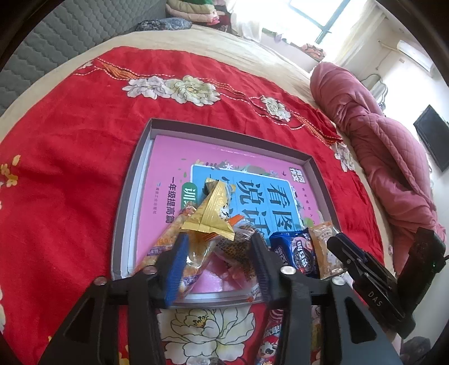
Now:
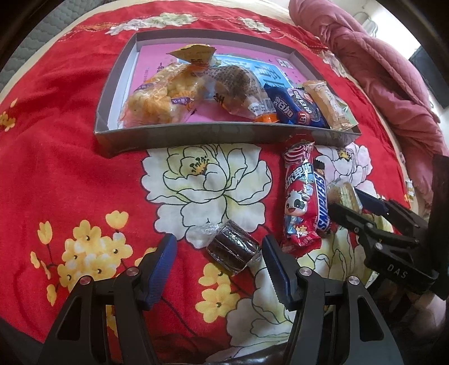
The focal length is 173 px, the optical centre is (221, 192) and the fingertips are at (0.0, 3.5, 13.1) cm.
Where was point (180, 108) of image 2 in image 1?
[189, 284]
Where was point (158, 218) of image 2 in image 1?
[166, 350]
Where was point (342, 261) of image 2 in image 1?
out of view
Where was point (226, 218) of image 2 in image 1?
[215, 353]
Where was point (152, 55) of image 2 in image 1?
[166, 158]
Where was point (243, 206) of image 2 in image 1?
[228, 345]
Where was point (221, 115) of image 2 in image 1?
[225, 271]
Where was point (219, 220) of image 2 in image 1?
[209, 353]
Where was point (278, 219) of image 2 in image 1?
[252, 355]
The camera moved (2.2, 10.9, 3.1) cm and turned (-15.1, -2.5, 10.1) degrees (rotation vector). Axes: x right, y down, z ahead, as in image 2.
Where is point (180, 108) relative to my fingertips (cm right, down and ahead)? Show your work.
Match in image 1: (189, 284)
Lens distortion: too large to triangulate
Depth by eye ≈ 11.7 cm
Right of the camera ≈ -3.1 cm
Down from the camera ≈ -6.3 cm
Offset = (right, down, depth) − fingertips = (-3.1, -6.3, 11.7) − (0.0, 3.5, 13.1) = (-3.1, -9.8, -1.4) cm
Would the fingertips close on that exact spot? no
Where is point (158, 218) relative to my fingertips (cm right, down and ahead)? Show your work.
Match in image 1: (166, 350)
Lens distortion: too large to triangulate
Depth by eye ≈ 11.7 cm
Right of the camera = (x − centre x) × depth / focal length = (158 − 221) × 11.7 / 173 = -4.3 cm
Down from the camera = (y − centre y) × depth / focal length = (218 − 192) × 11.7 / 173 = 1.8 cm
Offset = (right, down, depth) − fingertips = (-4.3, 1.8, 11.7) − (0.0, 3.5, 13.1) = (-4.3, -1.7, -1.4) cm
Would the fingertips close on that exact spot? no
